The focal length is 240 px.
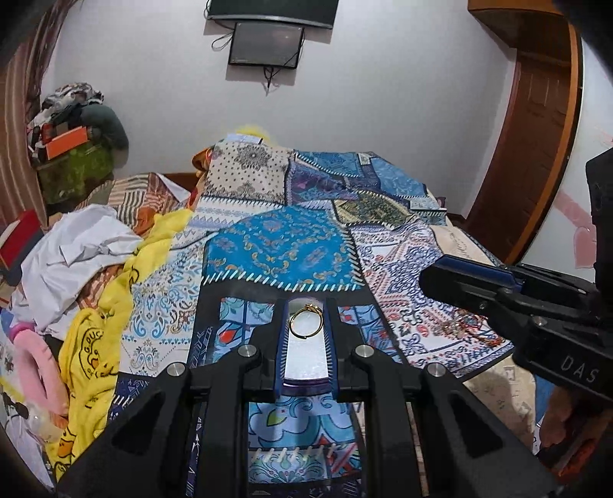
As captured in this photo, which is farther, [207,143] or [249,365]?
[207,143]

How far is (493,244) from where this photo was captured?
5.220 feet

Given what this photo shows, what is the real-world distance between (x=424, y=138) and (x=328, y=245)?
1668 millimetres

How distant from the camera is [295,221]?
0.44 meters

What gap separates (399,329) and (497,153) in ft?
7.54

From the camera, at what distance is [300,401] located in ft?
0.58

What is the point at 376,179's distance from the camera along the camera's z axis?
792 mm

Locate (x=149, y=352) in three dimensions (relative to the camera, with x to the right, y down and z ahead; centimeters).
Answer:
(-18.7, 12.5, 21.3)

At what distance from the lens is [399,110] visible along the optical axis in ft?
4.46

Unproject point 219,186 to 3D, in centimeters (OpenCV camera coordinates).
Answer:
(-22.9, -15.9, 57.0)

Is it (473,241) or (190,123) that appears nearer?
(473,241)

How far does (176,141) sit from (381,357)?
162.2 cm

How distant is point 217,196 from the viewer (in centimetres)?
56.0

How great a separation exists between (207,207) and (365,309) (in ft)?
1.45

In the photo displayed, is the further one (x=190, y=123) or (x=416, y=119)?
(x=416, y=119)

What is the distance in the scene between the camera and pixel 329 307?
11.1 cm

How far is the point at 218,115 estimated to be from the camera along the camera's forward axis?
121.2 cm

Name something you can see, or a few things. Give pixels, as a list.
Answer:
- gold ring [307, 324]
